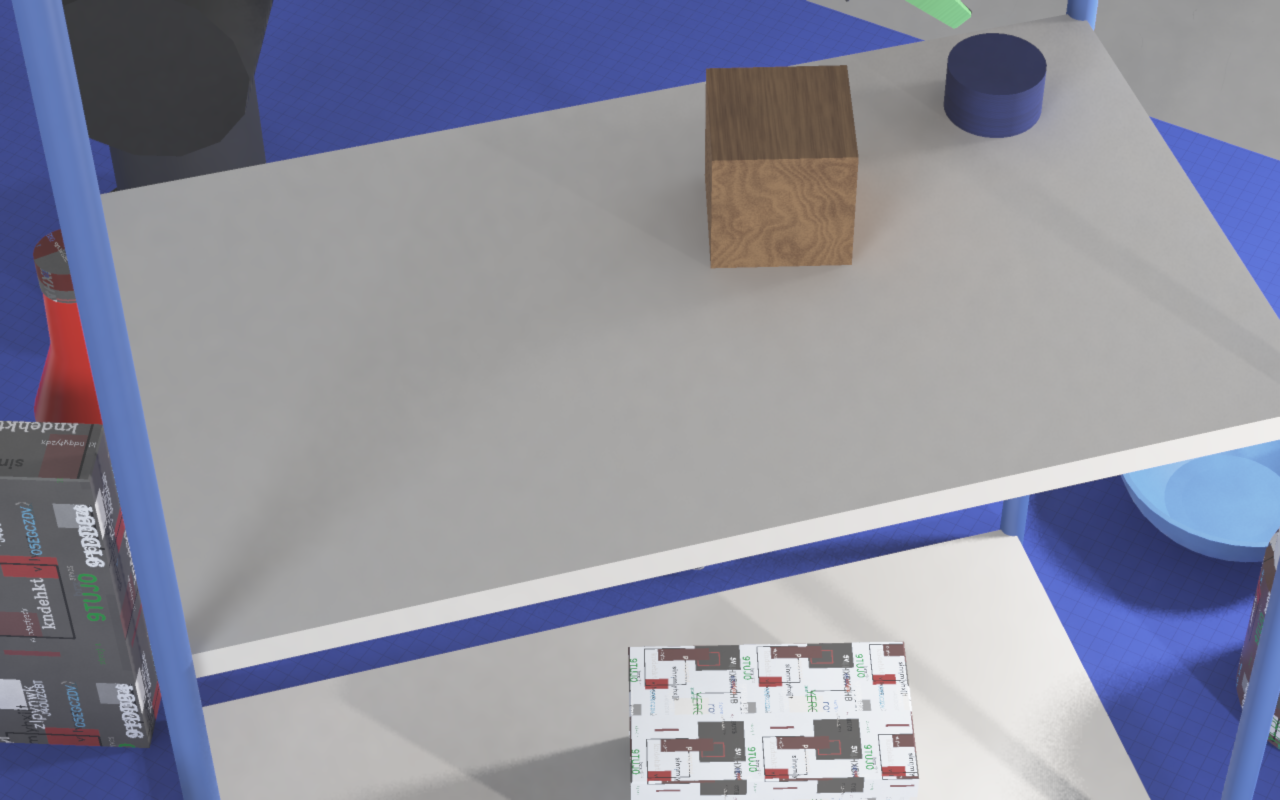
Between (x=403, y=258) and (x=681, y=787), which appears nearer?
(x=403, y=258)

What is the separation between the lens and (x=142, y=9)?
129.7 cm

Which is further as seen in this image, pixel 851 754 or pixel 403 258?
pixel 851 754

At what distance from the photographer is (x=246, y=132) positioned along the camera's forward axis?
1401mm

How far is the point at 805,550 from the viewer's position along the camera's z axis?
1.36 metres

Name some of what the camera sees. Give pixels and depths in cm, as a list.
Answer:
- block (780, 166): 98.5 cm

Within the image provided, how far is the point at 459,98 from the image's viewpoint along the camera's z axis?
160.9 centimetres

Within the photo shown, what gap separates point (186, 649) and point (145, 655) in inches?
15.29

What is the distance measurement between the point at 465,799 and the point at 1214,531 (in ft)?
1.32

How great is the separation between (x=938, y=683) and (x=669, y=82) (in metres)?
0.48

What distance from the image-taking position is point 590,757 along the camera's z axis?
125.8cm

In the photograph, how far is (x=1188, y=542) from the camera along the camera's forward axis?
1.32 metres

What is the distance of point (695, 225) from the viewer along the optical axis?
1.04 metres

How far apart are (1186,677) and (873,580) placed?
6.13 inches

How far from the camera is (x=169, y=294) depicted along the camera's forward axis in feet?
3.32

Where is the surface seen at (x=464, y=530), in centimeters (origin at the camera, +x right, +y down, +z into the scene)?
(-6.0, 4.4, 92.9)

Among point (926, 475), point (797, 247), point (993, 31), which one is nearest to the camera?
point (926, 475)

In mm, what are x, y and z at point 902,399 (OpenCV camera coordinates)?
(93, 0, 971)
